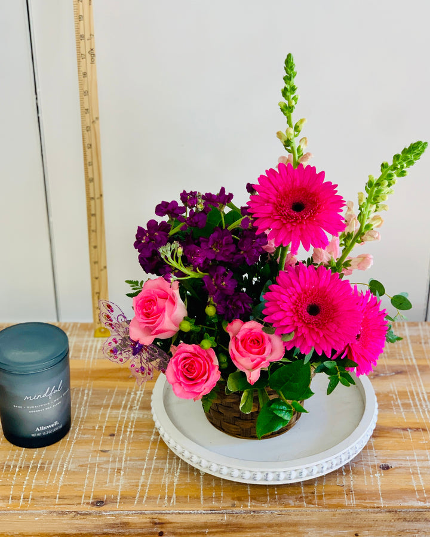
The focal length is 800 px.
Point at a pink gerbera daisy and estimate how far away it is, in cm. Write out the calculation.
Pixel: (297, 207)
Opposite edges: (254, 187), (343, 228)
Span in the image = sqrt((343 - 254)**2 + (228 - 187)**2) = 98 px
Actual span ~ 11.3 cm
Distance from the camera = focal length * actual span / span in the image = 800 * 11.3 / 98 = 92.2 cm
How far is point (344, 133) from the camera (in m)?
1.352
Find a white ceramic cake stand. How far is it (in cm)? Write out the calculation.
Pixel: (280, 452)
Opposite edges: (163, 440), (373, 429)
Span in the image = sqrt((373 - 163)**2 + (440 - 429)**2) = 210 px
Actual span ~ 28.3 cm
Distance from the camera = focal length * actual span / span in the image = 800 * 28.3 / 210 = 107.8 cm
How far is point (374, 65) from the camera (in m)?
1.308
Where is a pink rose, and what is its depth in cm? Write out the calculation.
Pixel: (156, 311)
Opposite edges: (142, 343), (173, 281)
Span in the image = sqrt((173 - 142)**2 + (343 - 281)**2) = 69 px
Actual span ~ 8.3 cm
Distance from the camera = focal length * actual span / span in the image = 800 * 8.3 / 69 = 96.2 cm
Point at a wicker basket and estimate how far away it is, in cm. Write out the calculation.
Pixel: (237, 419)
Opposite edges: (205, 413), (295, 422)
Span in the image = sqrt((295 - 205)**2 + (422 - 413)**2) = 90 px
Actual span ~ 12.1 cm
Distance from the camera = focal length * actual span / span in the image = 800 * 12.1 / 90 = 107.6 cm
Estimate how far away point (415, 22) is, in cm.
128.7
